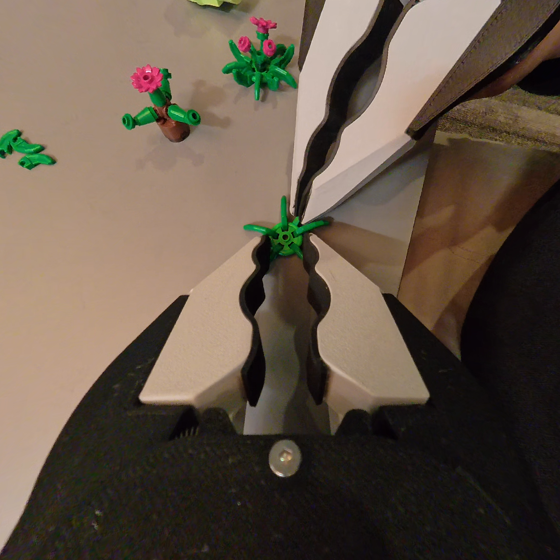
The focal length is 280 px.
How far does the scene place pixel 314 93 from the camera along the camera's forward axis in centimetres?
11.7

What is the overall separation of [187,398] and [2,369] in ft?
0.48

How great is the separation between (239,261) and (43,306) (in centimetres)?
11.8

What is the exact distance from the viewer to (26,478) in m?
0.14

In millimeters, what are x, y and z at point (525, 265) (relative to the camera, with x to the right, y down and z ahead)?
(116, -7, 126)

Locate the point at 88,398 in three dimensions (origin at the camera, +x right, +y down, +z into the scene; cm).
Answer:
(-4.4, 2.7, 6.6)

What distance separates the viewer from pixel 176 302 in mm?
93

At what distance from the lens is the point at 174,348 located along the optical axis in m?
0.08

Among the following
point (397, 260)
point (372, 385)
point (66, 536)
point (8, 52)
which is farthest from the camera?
point (8, 52)

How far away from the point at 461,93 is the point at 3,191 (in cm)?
23.5

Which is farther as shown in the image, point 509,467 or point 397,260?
point 397,260

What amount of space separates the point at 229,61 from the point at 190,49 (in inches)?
1.09

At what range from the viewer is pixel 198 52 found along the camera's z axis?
0.18m

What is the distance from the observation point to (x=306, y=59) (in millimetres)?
115

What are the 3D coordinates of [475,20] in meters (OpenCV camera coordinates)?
(0.060, -0.080, 0.079)

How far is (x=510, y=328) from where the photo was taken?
0.413 feet

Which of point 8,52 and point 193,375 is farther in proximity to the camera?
point 8,52

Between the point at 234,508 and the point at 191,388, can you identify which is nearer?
the point at 234,508

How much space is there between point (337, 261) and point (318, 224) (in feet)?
0.13

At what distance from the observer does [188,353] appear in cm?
7.6

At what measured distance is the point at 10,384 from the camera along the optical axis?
5.78 inches

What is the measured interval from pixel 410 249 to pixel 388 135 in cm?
7.1

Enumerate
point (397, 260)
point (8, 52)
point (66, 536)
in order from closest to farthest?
point (66, 536)
point (397, 260)
point (8, 52)
